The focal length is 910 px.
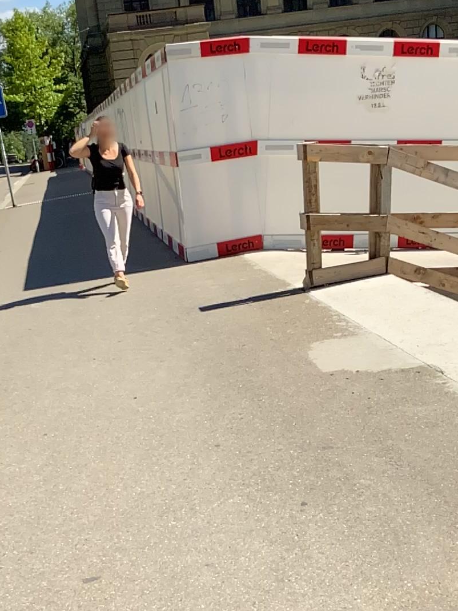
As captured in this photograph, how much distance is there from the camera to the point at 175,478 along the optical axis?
11.8 feet

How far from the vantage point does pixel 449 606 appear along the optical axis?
2.49 meters

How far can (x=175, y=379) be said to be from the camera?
4.91m

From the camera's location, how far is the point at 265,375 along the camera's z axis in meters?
4.81

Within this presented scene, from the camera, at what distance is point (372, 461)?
139 inches

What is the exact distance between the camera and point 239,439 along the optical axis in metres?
3.94

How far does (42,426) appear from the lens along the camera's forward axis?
4.38 meters

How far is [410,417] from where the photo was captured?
3.95m

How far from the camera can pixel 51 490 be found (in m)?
3.60
